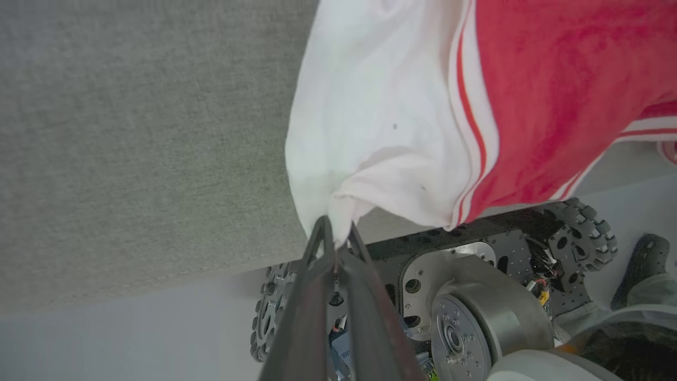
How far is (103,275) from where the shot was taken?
5.91 inches

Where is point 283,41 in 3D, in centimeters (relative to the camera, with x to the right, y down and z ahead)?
(-2.4, -6.4, 11.5)

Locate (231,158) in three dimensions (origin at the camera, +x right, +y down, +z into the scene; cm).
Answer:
(-5.4, -1.3, 13.3)

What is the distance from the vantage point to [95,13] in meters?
0.101

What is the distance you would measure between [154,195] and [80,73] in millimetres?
63

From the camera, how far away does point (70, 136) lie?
0.117 meters

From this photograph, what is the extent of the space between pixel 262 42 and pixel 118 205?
4.45 inches

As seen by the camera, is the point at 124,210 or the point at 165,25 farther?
the point at 124,210

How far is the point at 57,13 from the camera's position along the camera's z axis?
9.9 centimetres

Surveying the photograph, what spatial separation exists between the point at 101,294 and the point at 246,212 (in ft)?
0.363

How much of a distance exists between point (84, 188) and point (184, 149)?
0.187 ft

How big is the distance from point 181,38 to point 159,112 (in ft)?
0.115

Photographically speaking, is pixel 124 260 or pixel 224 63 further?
pixel 124 260

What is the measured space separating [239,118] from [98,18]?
0.225ft

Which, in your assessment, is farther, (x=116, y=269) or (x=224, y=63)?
(x=116, y=269)

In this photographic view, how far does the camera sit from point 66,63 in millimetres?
106

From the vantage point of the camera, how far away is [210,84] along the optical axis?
0.386ft

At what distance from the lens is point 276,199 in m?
0.146

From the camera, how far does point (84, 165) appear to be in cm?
12.3

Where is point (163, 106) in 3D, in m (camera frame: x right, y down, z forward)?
(-0.081, -0.036, 0.119)

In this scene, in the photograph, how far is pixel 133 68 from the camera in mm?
111
